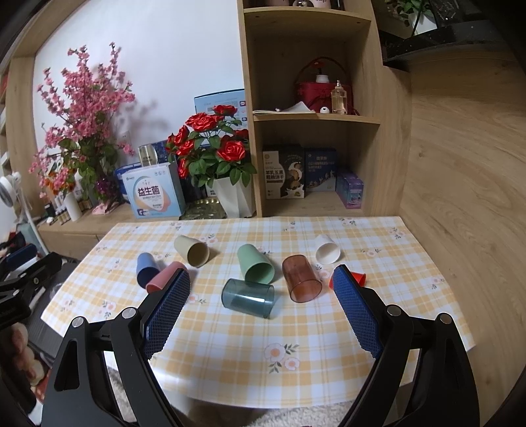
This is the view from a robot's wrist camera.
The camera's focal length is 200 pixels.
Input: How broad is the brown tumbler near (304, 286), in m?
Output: 0.058 m
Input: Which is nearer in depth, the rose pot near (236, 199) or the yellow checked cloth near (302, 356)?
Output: the yellow checked cloth
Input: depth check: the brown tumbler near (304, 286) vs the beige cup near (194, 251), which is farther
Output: the beige cup
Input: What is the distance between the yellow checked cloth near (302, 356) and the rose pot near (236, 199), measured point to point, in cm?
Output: 54.5 cm
